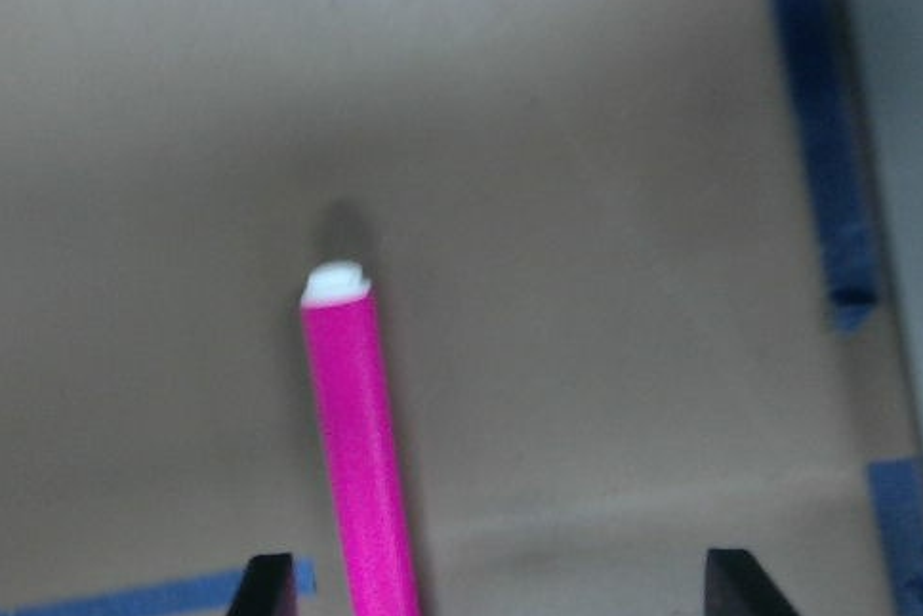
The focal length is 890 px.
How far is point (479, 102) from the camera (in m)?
0.197
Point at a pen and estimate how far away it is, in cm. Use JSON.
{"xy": [363, 479], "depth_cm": 21.9}
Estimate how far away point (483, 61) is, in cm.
19.4
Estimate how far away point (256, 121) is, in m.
0.207
